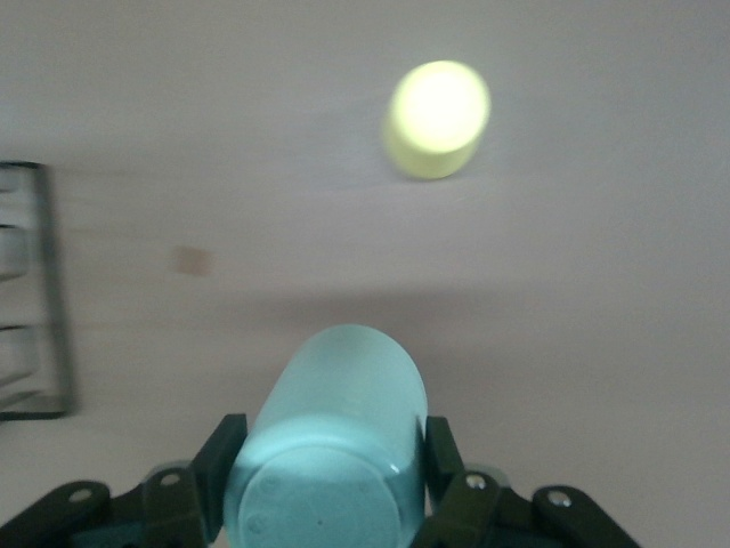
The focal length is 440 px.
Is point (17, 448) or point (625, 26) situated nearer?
point (625, 26)

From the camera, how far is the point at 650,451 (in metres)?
0.380

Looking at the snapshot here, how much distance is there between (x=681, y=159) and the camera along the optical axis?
0.349 m

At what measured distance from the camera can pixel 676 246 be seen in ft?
1.174

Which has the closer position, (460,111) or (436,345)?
(460,111)

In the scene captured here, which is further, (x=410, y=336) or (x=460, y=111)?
(x=410, y=336)

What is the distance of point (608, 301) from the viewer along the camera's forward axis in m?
0.367

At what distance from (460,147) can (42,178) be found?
1.164ft

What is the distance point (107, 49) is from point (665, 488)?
1.991 ft

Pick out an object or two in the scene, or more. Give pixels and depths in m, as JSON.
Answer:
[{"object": "pale green cup", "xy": [332, 446], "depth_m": 0.118}, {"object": "yellow cup", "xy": [439, 118], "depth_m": 0.279}]

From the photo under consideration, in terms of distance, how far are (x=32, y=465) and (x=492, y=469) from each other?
43.0 cm

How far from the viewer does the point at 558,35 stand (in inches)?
13.50

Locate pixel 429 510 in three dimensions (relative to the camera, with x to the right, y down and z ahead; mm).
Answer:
(26, 100, 187)

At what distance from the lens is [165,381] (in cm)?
39.8

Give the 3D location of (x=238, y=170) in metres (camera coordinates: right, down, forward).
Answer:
(-0.108, -0.088, 0.370)

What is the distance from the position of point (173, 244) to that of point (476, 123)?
0.876ft

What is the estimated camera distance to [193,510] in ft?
0.325

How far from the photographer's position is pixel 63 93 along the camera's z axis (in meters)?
0.370
